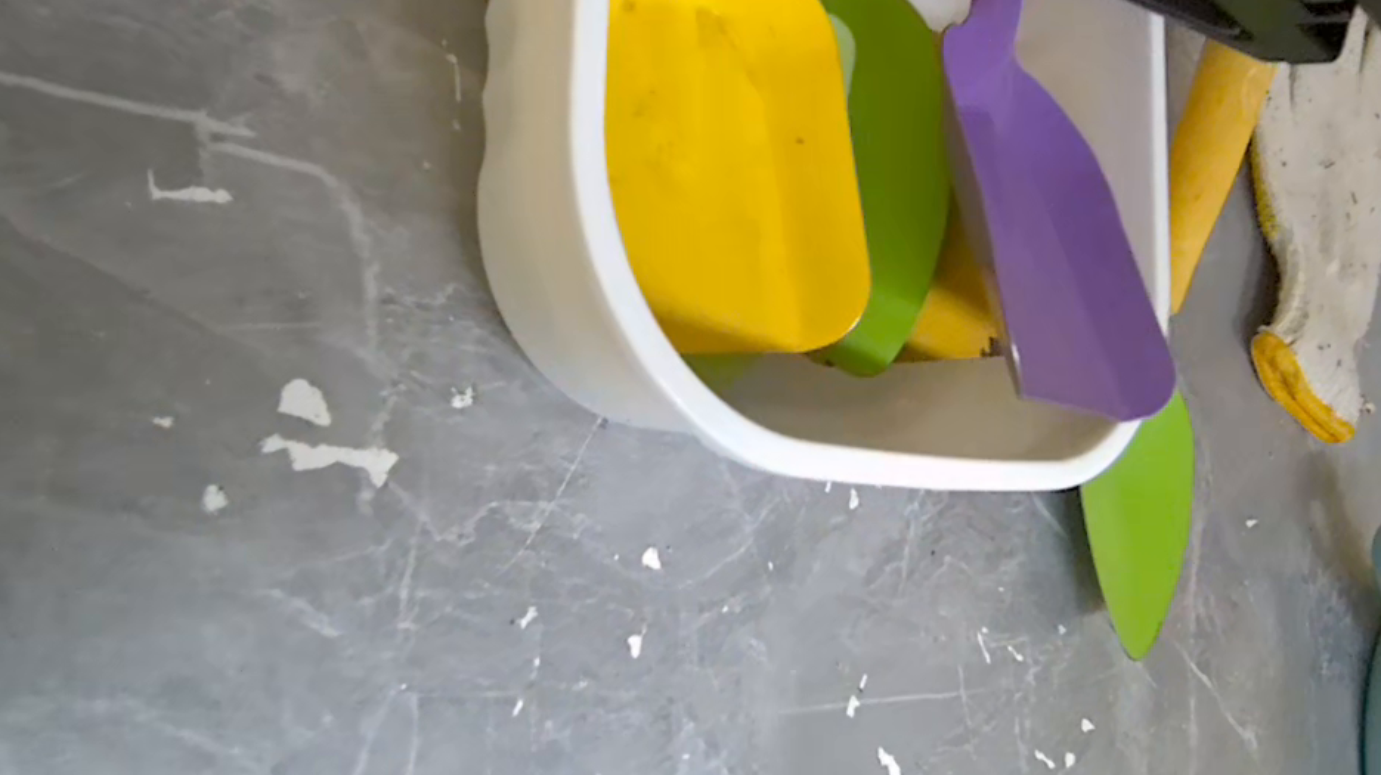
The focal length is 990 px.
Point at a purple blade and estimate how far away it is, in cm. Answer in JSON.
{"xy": [1084, 334], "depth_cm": 22.1}
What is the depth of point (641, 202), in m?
0.198
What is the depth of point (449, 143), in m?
0.201
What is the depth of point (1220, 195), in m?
0.343
